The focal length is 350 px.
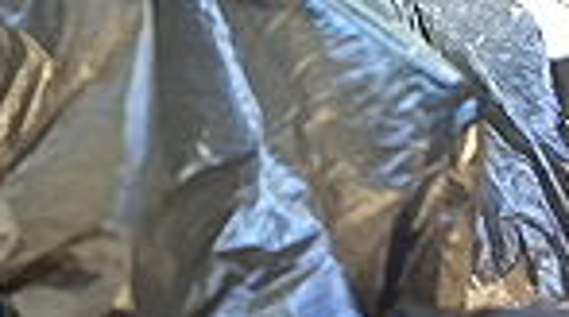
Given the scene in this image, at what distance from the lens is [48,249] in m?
0.094

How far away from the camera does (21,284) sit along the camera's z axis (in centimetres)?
9.1

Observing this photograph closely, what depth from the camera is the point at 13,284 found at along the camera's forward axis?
9.1 centimetres

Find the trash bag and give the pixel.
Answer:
(284, 164)

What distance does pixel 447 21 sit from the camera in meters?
0.153

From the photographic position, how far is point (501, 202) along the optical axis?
0.437ft

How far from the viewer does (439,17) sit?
0.152 metres
